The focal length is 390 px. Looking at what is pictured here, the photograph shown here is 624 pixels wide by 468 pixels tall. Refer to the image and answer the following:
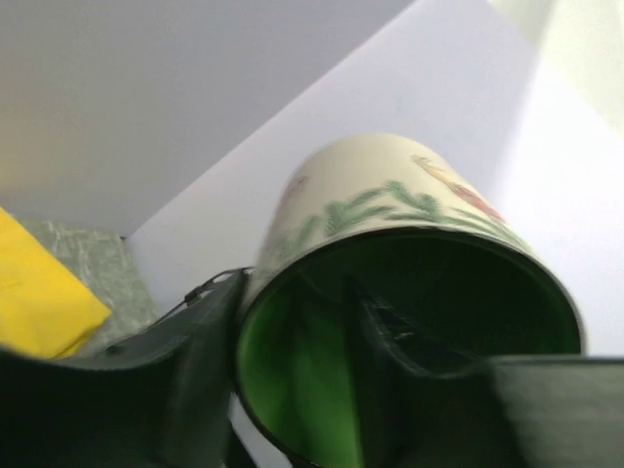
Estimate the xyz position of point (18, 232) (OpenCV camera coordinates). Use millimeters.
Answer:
(-430, -3, 561)

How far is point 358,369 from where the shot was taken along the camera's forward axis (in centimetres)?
11.5

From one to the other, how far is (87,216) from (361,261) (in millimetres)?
708

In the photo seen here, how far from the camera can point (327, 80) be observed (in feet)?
2.595

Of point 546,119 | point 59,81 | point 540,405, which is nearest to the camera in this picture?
point 540,405

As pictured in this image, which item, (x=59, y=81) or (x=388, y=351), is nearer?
(x=388, y=351)

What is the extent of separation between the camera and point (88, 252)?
2.336 feet

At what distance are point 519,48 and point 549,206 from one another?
295mm

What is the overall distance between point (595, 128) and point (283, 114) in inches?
22.19

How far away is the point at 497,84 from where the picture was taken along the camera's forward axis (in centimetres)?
70.0

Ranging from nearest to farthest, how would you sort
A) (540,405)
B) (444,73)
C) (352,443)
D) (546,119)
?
(540,405), (352,443), (546,119), (444,73)

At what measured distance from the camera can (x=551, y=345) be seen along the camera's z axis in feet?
0.394

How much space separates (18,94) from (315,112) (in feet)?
1.609

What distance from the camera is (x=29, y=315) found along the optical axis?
490 millimetres

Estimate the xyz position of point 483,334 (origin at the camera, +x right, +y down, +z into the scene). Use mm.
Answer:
(69, 41, 156)

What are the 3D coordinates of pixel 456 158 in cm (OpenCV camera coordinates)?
(26.1, -13.6, 70.1)

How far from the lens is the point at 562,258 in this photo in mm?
634

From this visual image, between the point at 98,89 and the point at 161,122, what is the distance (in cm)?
12.5

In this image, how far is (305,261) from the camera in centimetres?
10.6

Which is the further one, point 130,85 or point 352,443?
point 130,85

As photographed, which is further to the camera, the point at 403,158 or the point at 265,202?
the point at 265,202

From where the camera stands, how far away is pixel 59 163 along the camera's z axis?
596mm

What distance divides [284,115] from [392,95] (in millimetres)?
221
